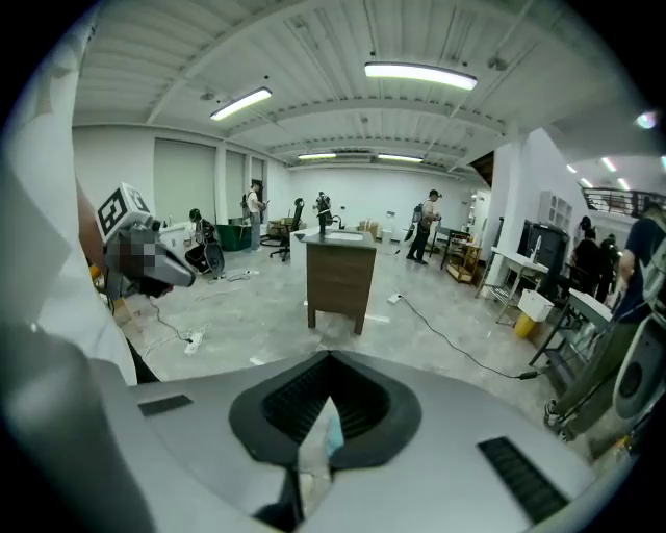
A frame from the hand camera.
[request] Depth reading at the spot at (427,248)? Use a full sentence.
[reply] The spot at (427,248) lies at roughly 4.44 meters from the camera.
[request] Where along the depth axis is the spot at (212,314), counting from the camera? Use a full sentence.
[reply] Measured from the camera, the spot at (212,314) is 1.34 meters away.
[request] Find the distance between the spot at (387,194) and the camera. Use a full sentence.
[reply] The camera sees the spot at (387,194) at a depth of 4.82 meters.
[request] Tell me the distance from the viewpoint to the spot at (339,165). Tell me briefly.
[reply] The camera depth at the spot at (339,165) is 4.63 meters.
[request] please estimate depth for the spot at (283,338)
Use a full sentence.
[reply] The photo places the spot at (283,338) at a depth of 1.19 meters.
